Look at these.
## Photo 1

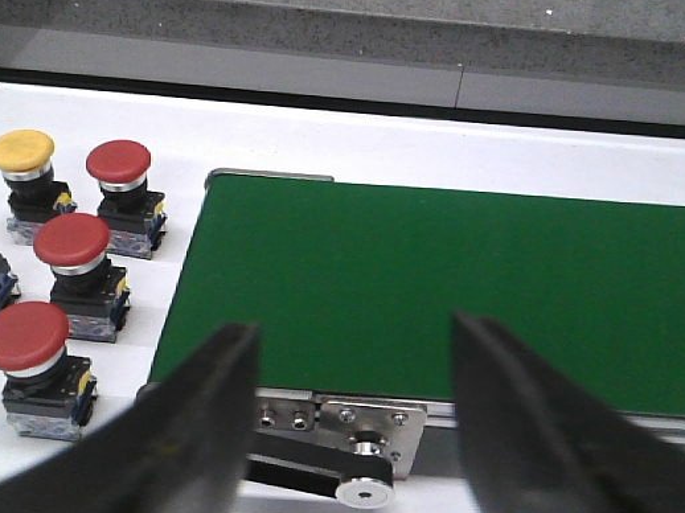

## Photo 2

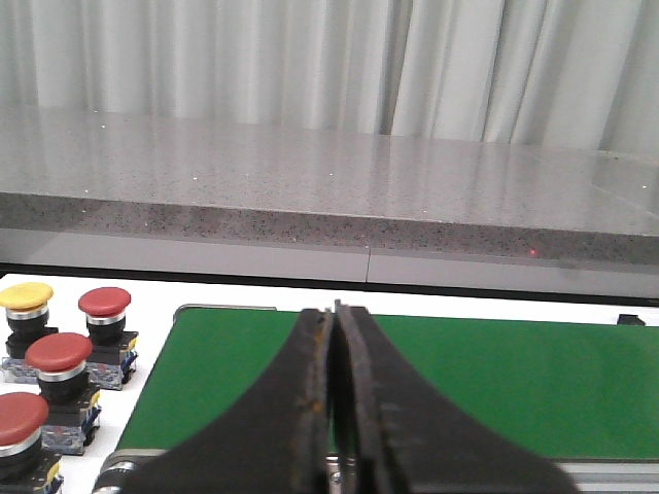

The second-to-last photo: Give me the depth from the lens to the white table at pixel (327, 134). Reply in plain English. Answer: 551 mm from the camera.
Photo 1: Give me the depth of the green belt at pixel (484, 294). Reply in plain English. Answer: Approximately 348 mm.
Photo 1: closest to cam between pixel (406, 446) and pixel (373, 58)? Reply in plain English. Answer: Going with pixel (406, 446).
